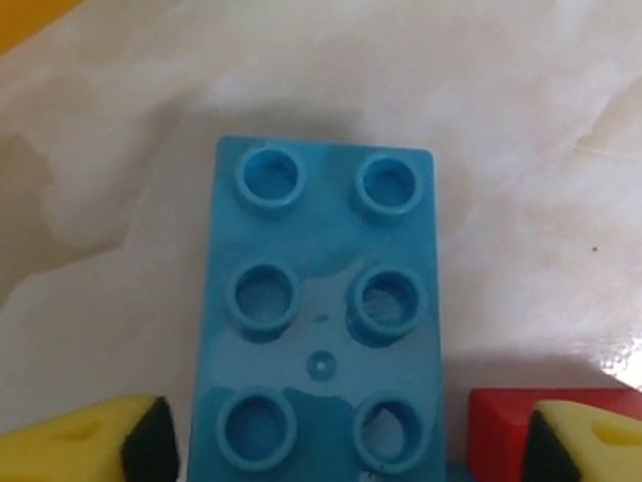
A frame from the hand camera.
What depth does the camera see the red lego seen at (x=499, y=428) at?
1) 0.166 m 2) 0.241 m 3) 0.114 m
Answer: 3)
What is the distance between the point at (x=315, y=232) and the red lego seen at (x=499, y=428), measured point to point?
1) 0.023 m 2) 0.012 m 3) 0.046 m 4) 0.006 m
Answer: 3)
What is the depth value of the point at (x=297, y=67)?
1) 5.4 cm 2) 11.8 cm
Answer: 2)
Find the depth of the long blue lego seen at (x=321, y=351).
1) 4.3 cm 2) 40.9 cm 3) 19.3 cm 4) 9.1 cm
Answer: 4)
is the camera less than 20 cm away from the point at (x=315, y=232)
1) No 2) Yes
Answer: 2)
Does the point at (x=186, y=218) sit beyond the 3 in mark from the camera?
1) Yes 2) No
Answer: 1)
